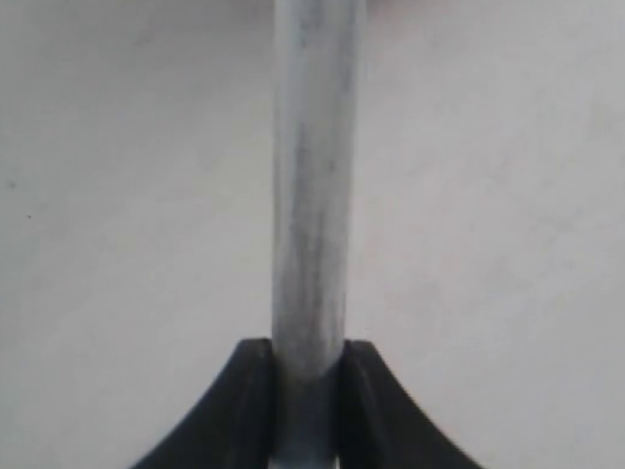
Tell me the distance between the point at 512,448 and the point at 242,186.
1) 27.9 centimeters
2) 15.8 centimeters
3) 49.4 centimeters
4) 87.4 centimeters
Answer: 2) 15.8 centimeters
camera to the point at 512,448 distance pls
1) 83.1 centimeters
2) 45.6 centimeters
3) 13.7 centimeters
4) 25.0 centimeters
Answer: 4) 25.0 centimeters
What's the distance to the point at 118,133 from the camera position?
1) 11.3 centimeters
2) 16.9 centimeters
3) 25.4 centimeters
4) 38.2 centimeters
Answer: 3) 25.4 centimeters
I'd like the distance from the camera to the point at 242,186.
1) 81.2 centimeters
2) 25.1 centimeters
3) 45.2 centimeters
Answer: 2) 25.1 centimeters
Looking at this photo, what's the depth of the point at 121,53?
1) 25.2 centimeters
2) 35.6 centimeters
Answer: 1) 25.2 centimeters
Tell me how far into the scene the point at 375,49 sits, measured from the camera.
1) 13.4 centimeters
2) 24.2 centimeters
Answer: 2) 24.2 centimeters
